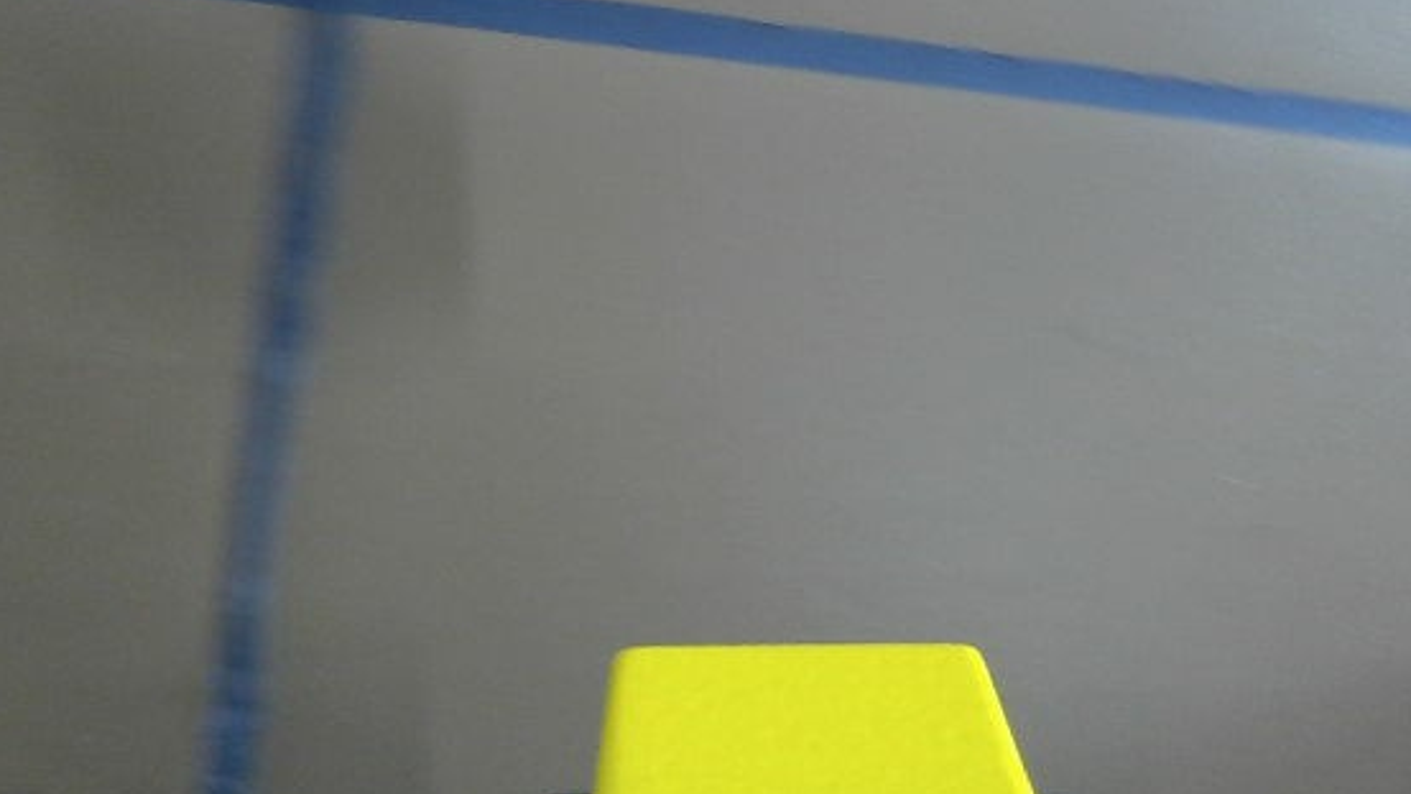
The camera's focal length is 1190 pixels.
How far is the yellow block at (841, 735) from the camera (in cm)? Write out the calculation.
Real span ≈ 4.8 cm
Opposite edges: (603, 735), (1011, 735)
Apparent span = 1011 - 603 = 408 px
Depth = focal length · real span / apparent span = 1190 · 4.8 / 408 = 14.0 cm
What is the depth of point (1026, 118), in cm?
28.0
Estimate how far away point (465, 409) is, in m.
0.260
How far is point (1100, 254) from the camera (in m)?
0.291
